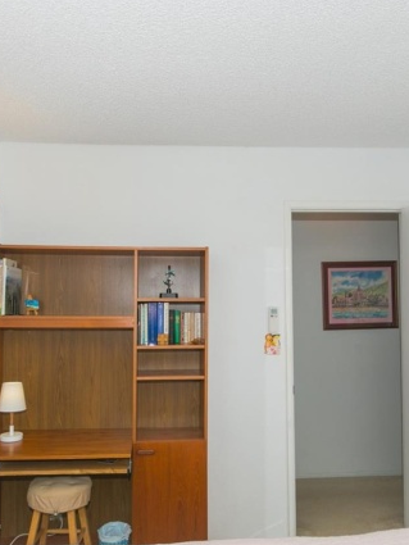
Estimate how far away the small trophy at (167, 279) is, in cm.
335.7
